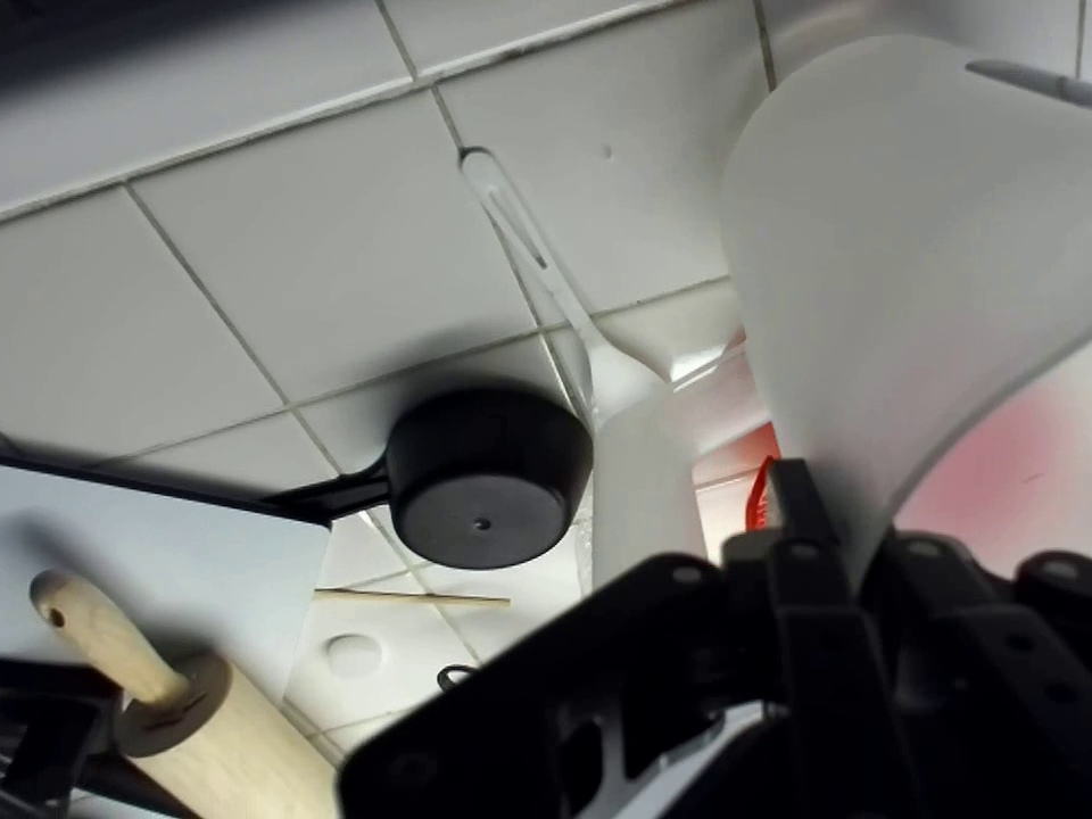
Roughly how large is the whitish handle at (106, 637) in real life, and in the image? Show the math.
Actual size ≈ 9.0 cm
Endpoints: (38, 575), (178, 703)
Size in the image = √((178 - 38)² + (703 - 575)²) = 190 px
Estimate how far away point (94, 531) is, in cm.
36.7
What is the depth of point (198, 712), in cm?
39.5
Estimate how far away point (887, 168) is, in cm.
18.6
